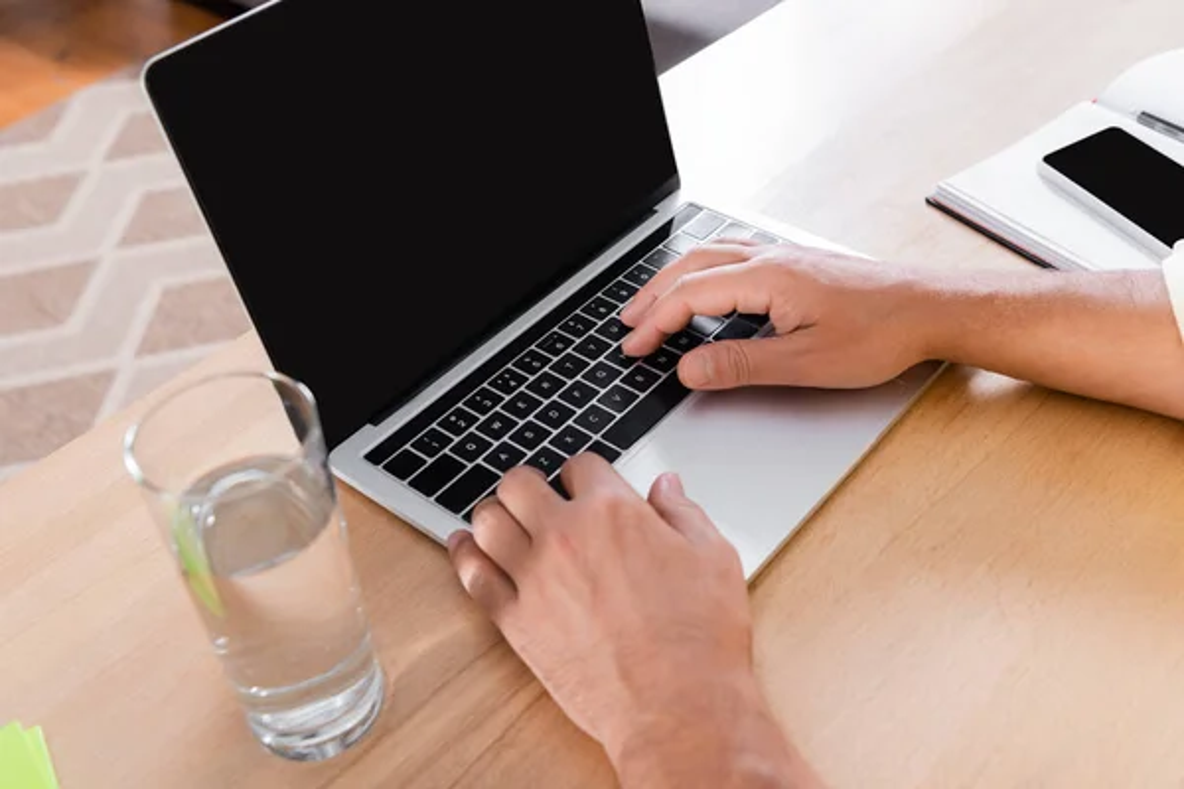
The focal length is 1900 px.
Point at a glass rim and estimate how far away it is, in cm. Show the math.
Position in the image: (188, 389)
Edge pixels: (123, 450), (314, 399)
Apparent span = √((314 - 123)² + (450 - 399)²) = 198 px
Actual span ≈ 7.6 cm
Distance = focal length × actual span / apparent span = 1900 × 7.6 / 198 = 72.9 cm
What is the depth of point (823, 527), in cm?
85.5
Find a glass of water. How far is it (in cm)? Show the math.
Position in the image: (263, 555)
Edge pixels: (200, 381), (334, 752)
Apparent span = √((334 - 200)² + (752 - 381)²) = 394 px
Actual span ≈ 15.5 cm
Distance = focal length × actual span / apparent span = 1900 × 15.5 / 394 = 74.7 cm
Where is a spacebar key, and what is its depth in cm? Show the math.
Position in the image: (646, 413)
Edge pixels: (608, 442), (681, 383)
Apparent span = √((681 - 608)² + (442 - 383)²) = 94 px
Actual span ≈ 4.5 cm
Distance = focal length × actual span / apparent span = 1900 × 4.5 / 94 = 91.0 cm
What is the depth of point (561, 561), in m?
0.81
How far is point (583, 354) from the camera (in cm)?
93.5
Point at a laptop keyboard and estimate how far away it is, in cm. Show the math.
Position in the image: (563, 383)
Edge pixels: (413, 486), (776, 237)
Apparent span = √((776 - 413)² + (486 - 237)²) = 440 px
Actual span ≈ 21.0 cm
Distance = focal length × actual span / apparent span = 1900 × 21.0 / 440 = 90.7 cm
